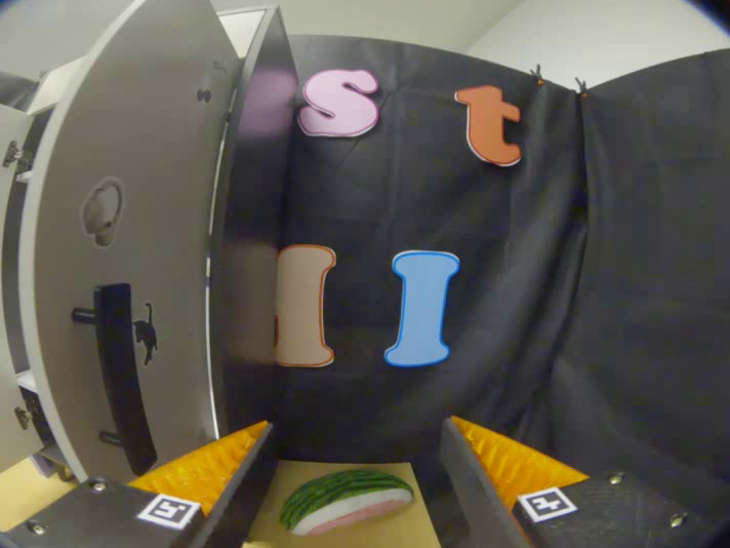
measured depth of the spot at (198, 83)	253 millimeters
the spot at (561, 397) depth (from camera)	726 millimeters
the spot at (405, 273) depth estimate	734 millimeters
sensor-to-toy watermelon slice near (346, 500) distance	510 millimeters
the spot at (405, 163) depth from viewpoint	706 millimeters
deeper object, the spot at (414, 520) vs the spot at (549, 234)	the spot at (549, 234)
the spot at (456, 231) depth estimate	737 millimeters
